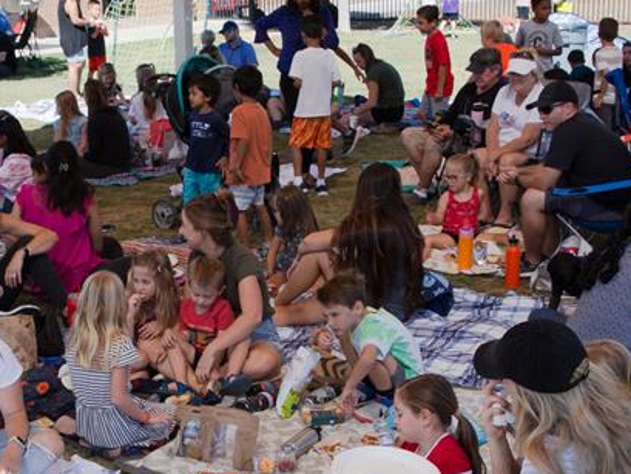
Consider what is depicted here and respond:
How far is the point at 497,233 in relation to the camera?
962cm

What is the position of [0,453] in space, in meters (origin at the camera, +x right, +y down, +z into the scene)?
(-1.38, 0.95, 5.20)

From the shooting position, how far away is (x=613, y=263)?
672 centimetres

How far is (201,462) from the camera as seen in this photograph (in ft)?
18.8

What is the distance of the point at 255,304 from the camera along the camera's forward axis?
6517mm

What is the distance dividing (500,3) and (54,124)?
22.1 m

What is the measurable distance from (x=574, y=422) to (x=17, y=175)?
25.4ft

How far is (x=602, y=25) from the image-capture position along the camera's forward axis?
551 inches

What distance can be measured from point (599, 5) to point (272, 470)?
2670 centimetres

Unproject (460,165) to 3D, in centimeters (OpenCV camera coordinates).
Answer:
(108, -52, 910)

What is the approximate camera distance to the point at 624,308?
6.72 metres

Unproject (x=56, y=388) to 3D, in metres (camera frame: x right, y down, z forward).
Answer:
(-1.44, 0.84, 6.63)

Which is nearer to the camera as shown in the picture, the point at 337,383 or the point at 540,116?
the point at 337,383

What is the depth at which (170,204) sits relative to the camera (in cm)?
1049

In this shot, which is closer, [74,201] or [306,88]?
[74,201]

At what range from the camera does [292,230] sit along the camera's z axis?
323 inches

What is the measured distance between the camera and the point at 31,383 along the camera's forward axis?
6582mm

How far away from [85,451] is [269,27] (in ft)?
27.2

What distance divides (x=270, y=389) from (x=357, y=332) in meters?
0.74

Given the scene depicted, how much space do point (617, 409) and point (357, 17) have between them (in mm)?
27109

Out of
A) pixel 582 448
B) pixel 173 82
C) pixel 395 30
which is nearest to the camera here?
pixel 582 448

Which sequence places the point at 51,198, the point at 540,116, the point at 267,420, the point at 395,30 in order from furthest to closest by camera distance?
the point at 395,30
the point at 540,116
the point at 51,198
the point at 267,420

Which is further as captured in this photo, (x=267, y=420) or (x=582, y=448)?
(x=267, y=420)
